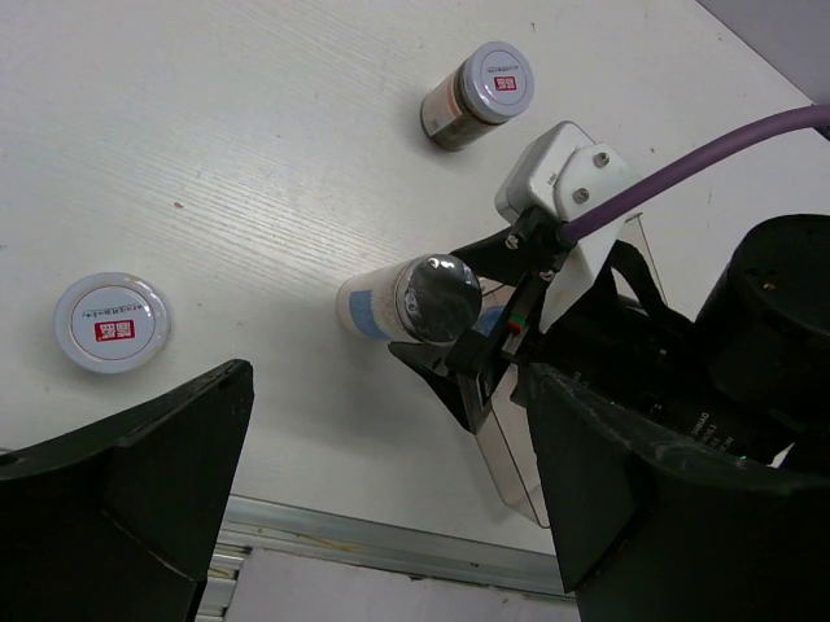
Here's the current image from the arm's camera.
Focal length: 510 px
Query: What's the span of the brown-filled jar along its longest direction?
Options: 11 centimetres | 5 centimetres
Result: 11 centimetres
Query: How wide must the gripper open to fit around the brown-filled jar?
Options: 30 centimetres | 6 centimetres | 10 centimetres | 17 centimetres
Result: 6 centimetres
